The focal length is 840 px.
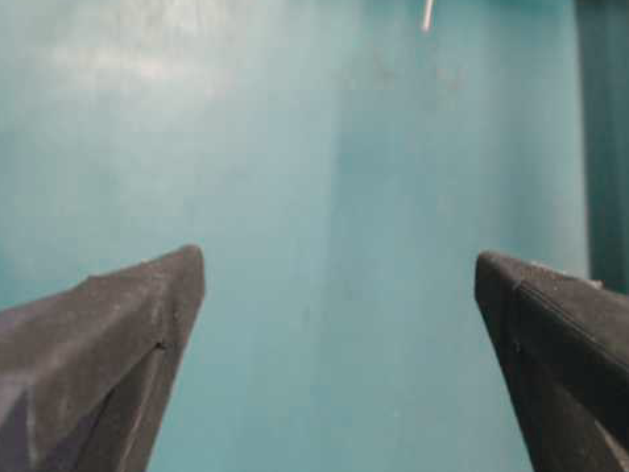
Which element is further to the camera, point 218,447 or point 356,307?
point 356,307

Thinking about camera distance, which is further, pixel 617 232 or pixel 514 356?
pixel 617 232

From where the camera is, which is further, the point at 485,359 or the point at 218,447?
the point at 485,359

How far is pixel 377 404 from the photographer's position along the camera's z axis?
0.274 metres

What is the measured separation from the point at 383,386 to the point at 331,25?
0.532 ft

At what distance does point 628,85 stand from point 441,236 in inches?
4.58

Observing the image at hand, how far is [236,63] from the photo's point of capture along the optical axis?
0.343 metres

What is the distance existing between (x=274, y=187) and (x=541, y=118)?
0.377 ft

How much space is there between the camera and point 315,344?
28.3 cm

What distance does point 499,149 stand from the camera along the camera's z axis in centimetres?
33.2

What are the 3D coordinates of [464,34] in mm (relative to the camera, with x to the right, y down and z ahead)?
(65, -87, 362)

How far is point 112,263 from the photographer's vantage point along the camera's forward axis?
29.2cm

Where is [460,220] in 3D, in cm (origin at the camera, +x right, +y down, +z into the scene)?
(5.5, -0.6, 31.3)

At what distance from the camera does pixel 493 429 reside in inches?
10.75

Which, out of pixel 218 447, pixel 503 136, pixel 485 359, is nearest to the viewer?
pixel 218 447

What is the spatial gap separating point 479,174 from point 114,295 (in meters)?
0.217

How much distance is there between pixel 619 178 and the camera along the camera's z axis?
329 mm

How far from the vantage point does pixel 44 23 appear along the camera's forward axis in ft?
1.136

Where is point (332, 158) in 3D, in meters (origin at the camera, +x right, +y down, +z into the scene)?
(0.007, -0.030, 0.323)

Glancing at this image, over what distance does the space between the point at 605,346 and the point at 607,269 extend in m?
0.215

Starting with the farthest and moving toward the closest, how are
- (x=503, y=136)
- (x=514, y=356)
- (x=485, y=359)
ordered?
1. (x=503, y=136)
2. (x=485, y=359)
3. (x=514, y=356)

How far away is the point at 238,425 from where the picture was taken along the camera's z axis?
10.52 inches

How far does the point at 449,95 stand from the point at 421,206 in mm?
57
